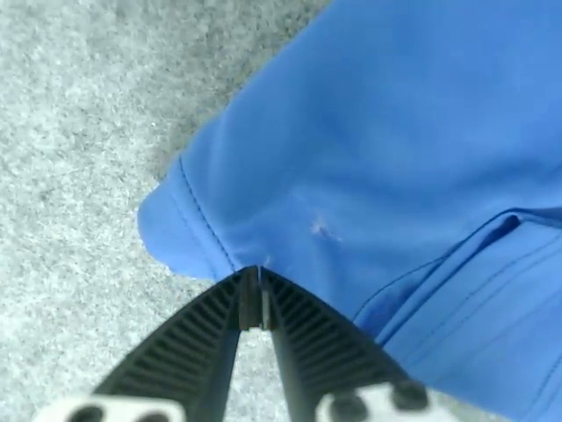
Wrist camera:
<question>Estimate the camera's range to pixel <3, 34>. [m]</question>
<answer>0.142 m or so.</answer>
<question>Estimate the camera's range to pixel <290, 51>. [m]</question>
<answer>0.129 m or so.</answer>
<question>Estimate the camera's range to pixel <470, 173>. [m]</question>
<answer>0.149 m or so.</answer>
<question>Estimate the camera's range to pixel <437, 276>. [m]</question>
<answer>0.164 m or so.</answer>
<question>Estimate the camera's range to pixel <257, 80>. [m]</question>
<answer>0.129 m or so.</answer>
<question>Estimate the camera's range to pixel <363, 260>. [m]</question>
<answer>0.159 m or so.</answer>
